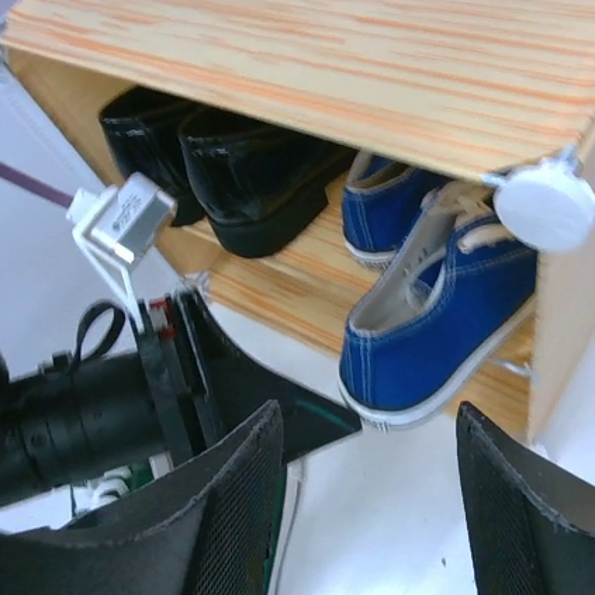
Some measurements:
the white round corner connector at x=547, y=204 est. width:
36 mm
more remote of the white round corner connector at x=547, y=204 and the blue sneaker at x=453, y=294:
the blue sneaker
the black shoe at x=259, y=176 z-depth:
399 mm
